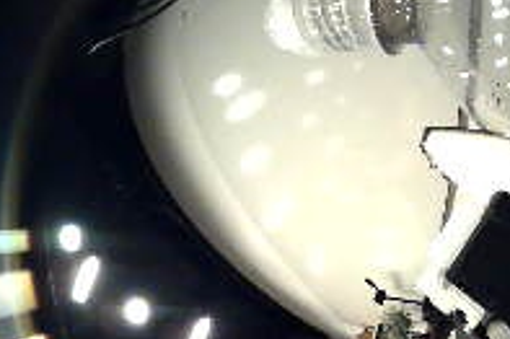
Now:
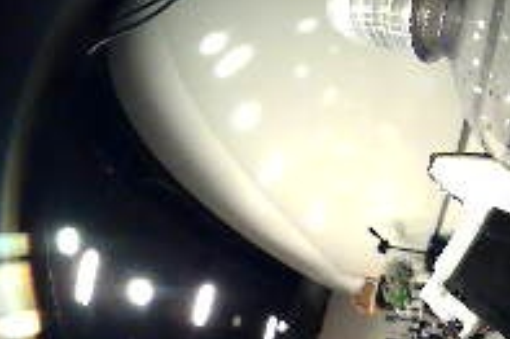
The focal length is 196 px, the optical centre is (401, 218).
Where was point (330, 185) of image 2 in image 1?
[329, 236]
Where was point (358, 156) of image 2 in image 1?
[355, 213]
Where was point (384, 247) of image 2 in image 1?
[381, 297]
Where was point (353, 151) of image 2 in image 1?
[351, 208]
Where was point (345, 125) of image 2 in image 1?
[344, 185]
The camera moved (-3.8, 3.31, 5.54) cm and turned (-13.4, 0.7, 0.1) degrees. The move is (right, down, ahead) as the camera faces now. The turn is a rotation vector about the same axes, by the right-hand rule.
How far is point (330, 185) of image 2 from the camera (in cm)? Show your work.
Same point in image 1: (329, 236)
Lens distortion: small
Corrected for the turn = (329, 236) rotated by (13.4, -0.7, -0.1) degrees = (326, 190)
Shift in y = 190 - 185 = 5 px, too small to triangulate
Depth ≈ 101.8 cm
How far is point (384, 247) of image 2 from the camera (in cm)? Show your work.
Same point in image 1: (381, 297)
Lens distortion: small
Corrected for the turn = (381, 297) rotated by (13.4, -0.7, -0.1) degrees = (380, 248)
Shift in x = 380 - 384 = -4 px, too small to triangulate
Depth ≈ 128.1 cm
